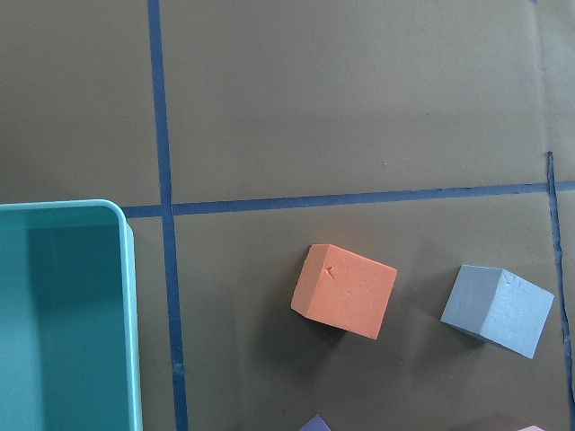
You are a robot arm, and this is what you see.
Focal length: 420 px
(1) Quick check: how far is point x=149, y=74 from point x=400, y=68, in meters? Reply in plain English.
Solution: The distance separating point x=149, y=74 and point x=400, y=68 is roughly 0.242 m.
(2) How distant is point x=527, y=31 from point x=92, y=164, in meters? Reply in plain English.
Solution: Straight-line distance, point x=92, y=164 to point x=527, y=31: 0.470 m.
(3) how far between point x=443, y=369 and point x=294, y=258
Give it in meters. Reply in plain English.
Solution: Point x=443, y=369 and point x=294, y=258 are 0.189 m apart.
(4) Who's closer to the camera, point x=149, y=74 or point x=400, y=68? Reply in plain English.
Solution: Comparing point x=149, y=74 and point x=400, y=68, the smaller distance from the camera belongs to point x=149, y=74.
